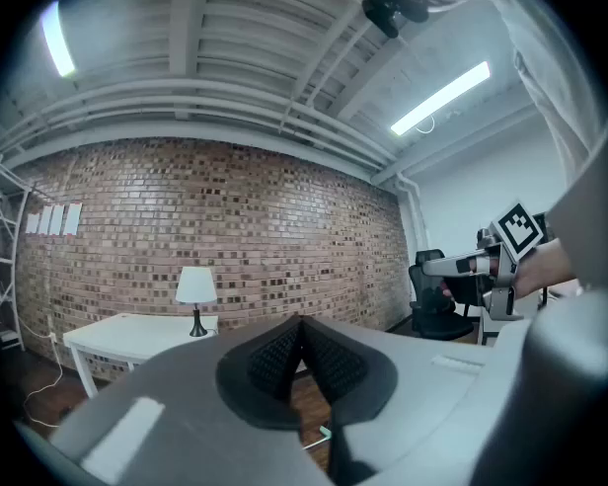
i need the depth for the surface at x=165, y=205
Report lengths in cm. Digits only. 93
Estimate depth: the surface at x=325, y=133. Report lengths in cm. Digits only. 146
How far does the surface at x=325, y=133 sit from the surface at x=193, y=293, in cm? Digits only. 188
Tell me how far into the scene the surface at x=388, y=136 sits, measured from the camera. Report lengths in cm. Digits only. 194
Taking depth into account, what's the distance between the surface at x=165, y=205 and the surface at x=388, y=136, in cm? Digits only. 304
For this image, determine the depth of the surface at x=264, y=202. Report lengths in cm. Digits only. 136
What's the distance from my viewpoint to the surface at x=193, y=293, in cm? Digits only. 59
